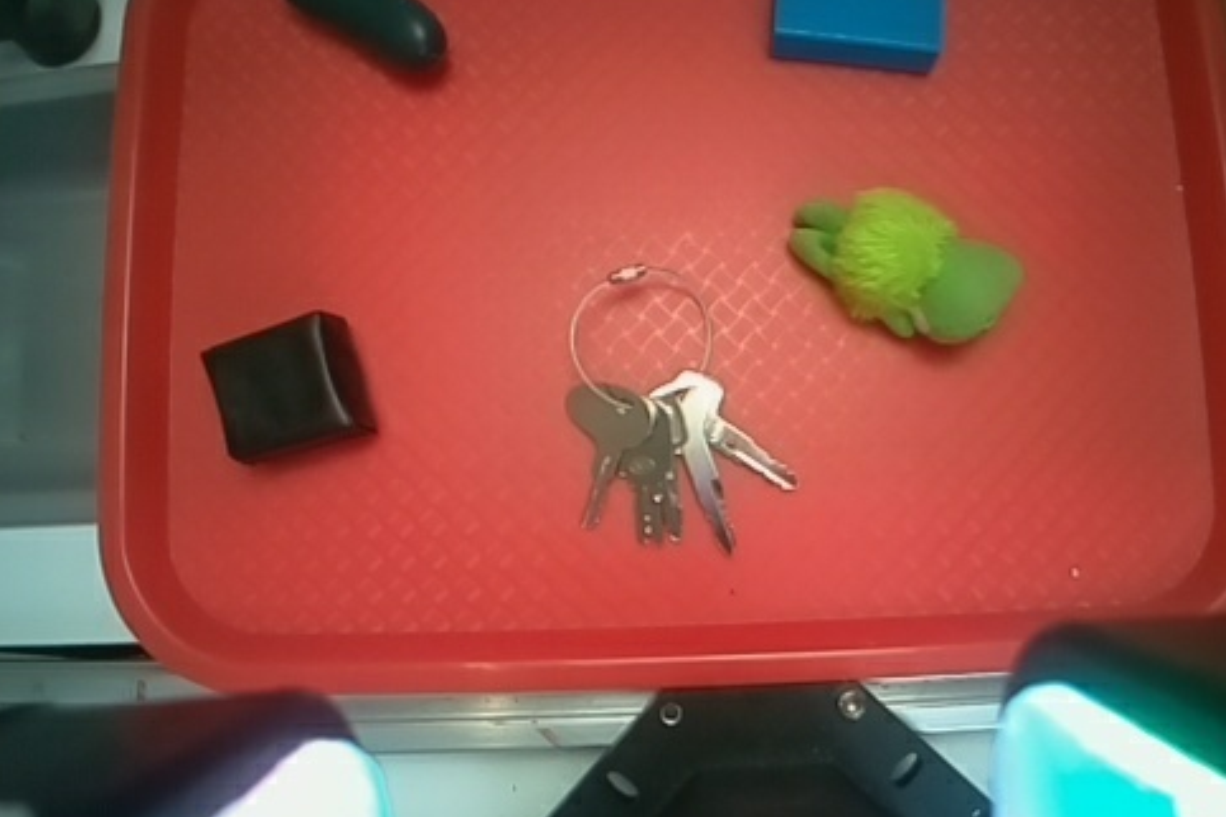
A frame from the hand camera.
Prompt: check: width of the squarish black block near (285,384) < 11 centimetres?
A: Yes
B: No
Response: A

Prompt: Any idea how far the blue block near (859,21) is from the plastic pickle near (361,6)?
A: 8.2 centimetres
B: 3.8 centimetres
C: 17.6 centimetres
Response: C

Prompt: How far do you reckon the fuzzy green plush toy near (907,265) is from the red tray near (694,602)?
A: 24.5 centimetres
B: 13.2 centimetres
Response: B

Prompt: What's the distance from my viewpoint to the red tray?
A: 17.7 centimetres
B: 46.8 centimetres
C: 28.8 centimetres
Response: C

